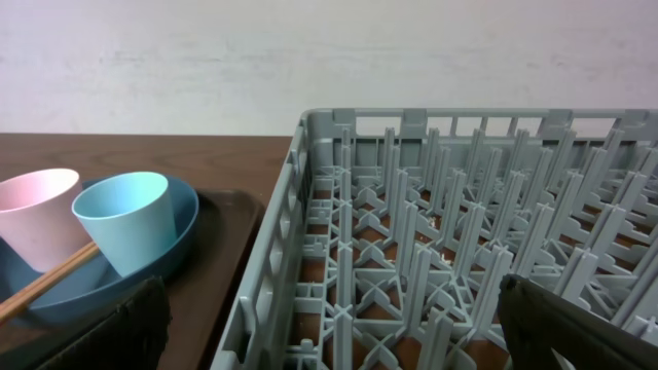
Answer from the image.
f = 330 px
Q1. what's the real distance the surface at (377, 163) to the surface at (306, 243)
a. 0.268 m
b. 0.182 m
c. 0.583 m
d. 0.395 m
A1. b.

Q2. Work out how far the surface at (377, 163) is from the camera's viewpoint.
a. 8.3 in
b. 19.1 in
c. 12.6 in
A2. b.

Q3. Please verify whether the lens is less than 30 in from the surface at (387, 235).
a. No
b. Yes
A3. b.

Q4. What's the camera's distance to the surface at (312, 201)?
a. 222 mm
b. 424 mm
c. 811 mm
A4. b.

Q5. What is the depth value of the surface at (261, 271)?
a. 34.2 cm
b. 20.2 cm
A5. b.

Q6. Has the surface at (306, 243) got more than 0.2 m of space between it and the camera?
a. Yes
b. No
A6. a.

